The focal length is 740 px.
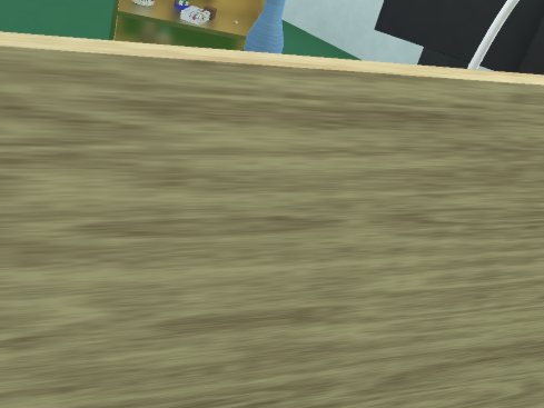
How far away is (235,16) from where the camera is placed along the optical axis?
2803 millimetres

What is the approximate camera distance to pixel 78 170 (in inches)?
18.64

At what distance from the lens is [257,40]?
1.128 metres

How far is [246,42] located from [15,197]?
73.3 cm

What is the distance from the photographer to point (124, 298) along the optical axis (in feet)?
1.819

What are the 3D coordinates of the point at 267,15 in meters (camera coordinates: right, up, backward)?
(-0.007, 0.287, -1.118)

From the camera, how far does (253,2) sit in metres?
2.807

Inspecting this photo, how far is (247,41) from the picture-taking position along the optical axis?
114.2cm

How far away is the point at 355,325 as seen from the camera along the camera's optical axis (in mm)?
684

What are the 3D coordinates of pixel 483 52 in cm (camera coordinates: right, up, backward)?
(31.5, 22.6, -110.5)

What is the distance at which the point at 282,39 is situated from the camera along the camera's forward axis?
114.2 cm

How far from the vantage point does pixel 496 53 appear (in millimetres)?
1323

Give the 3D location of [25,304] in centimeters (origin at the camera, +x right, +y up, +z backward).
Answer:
(-17.6, -7.1, -52.1)
